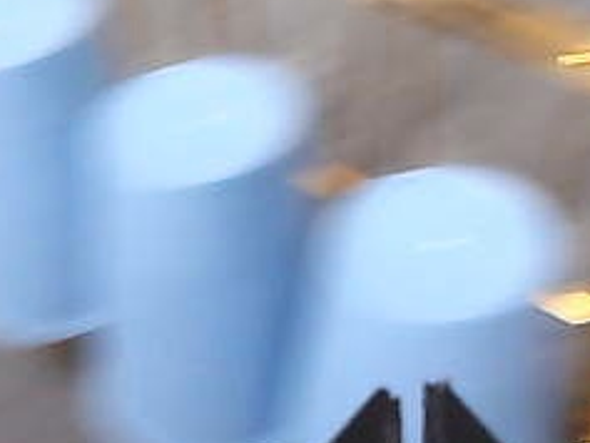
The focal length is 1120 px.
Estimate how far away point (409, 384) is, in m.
0.25
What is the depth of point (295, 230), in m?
0.33
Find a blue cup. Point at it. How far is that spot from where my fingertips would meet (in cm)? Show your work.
Where the fingertips would meet: pixel (414, 425), depth ≈ 12.3 cm
Blue cup: pixel (200, 145), depth ≈ 30.7 cm
Ahead = object depth - fingertip depth = 30.7 - 12.3 = 18.4 cm
Right of the fingertips ≈ -5.7 cm
Down from the fingertips ≈ -3.2 cm
Straight-line distance = √(ahead² + right² + down²) = √(18.4² + (-5.7)² + (-3.2)²) = 19.5 cm
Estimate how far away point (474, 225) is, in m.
0.27
